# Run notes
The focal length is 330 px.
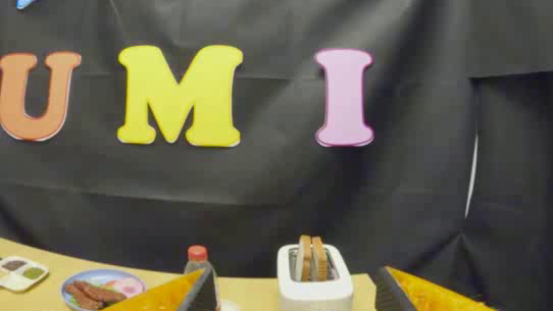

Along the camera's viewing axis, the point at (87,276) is 0.66 m out.
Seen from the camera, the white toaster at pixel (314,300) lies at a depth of 0.46 m.
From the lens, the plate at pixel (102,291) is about 0.60 m away.
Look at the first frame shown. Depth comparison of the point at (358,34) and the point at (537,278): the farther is the point at (358,34).
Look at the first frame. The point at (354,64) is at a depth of 0.89 m.
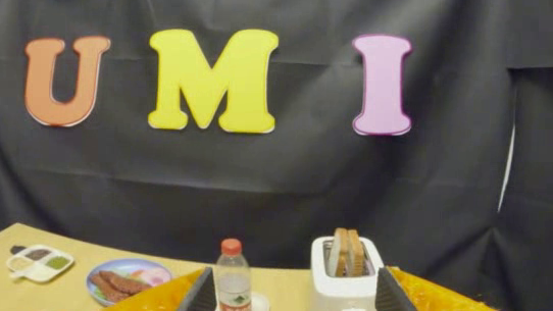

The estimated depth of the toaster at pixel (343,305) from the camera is 0.44 m.
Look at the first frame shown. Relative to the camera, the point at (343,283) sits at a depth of 0.47 m.
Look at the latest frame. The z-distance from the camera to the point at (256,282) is 0.71 m.
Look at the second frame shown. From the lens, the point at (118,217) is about 0.91 m away.
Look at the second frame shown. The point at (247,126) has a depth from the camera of 0.87 m.
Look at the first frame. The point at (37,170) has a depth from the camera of 0.84 m.
